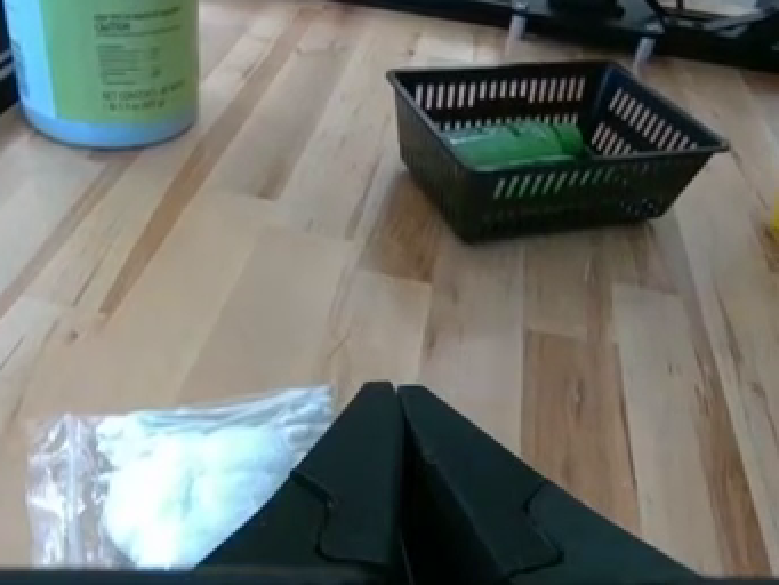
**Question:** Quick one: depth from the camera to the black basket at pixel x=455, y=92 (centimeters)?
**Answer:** 43.6 centimeters

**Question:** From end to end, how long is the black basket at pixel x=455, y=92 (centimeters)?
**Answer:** 17.0 centimeters

